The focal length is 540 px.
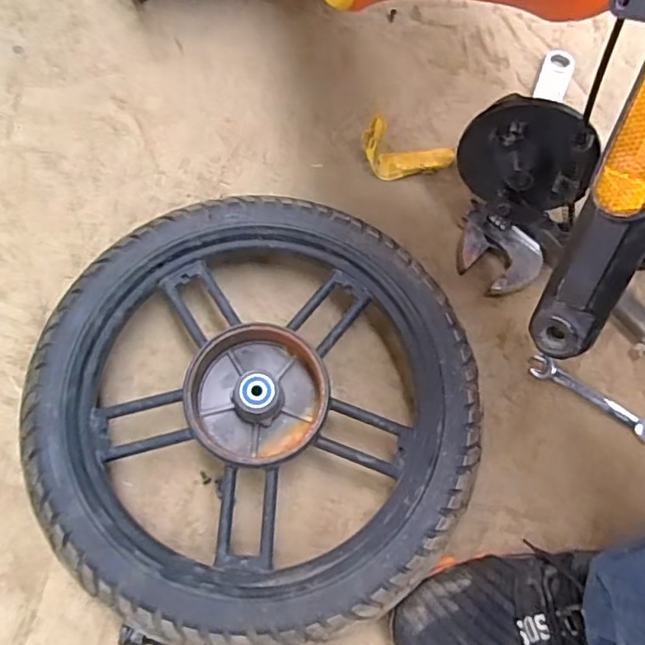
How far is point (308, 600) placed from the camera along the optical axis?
0.406 metres

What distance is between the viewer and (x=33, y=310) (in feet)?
1.781

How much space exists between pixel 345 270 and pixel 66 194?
0.326 meters

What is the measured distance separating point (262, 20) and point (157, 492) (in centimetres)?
58.3

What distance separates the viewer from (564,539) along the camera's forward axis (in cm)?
49.1

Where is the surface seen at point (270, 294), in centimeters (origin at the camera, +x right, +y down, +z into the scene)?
(-5.4, -2.9, 56.2)

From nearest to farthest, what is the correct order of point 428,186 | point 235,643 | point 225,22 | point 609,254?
point 609,254 → point 235,643 → point 428,186 → point 225,22

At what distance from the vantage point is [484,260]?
587 mm

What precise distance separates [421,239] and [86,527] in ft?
1.385

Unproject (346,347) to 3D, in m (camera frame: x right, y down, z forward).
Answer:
(0.023, 0.025, 0.542)

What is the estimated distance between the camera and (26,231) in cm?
56.9

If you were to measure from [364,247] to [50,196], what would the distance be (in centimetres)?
35.4

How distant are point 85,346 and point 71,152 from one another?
10.74 inches

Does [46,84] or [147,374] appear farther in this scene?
[46,84]

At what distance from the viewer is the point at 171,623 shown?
0.396m

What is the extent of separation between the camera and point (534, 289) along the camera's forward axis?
58.5 centimetres

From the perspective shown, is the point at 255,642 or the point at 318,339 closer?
the point at 255,642

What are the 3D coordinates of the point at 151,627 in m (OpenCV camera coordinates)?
(-0.125, 0.222, 0.397)

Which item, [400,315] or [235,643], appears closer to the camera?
[235,643]

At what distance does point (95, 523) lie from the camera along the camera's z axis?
413mm

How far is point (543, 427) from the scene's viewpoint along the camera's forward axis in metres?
0.530

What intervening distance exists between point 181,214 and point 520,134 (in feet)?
1.039

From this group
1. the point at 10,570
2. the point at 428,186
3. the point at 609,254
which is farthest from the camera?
the point at 428,186
